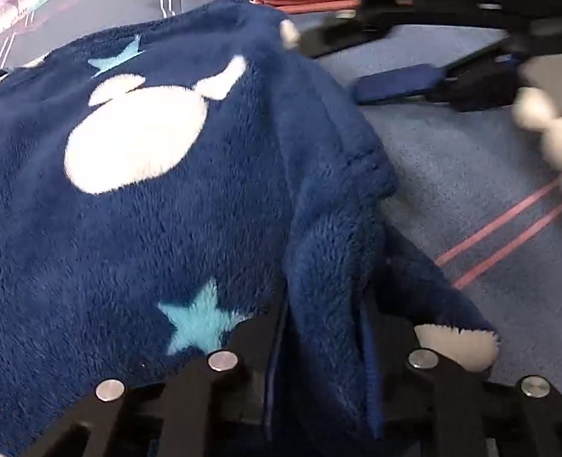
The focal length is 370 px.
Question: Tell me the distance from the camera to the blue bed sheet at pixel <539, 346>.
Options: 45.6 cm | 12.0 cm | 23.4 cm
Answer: 12.0 cm

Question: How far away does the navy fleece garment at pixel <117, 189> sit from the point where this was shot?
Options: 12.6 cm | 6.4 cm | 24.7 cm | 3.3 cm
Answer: 12.6 cm

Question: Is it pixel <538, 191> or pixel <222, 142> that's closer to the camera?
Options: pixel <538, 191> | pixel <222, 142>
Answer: pixel <222, 142>

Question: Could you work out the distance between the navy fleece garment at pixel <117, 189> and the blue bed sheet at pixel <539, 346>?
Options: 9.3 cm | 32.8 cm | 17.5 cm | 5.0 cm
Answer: 17.5 cm

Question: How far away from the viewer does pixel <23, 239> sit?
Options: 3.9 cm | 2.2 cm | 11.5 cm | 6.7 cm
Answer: 11.5 cm

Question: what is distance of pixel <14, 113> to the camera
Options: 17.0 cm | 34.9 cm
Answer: 17.0 cm

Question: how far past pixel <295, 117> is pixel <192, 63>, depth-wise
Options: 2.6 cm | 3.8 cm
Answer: 3.8 cm

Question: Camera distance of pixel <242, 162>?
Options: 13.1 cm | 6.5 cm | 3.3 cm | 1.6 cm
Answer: 13.1 cm

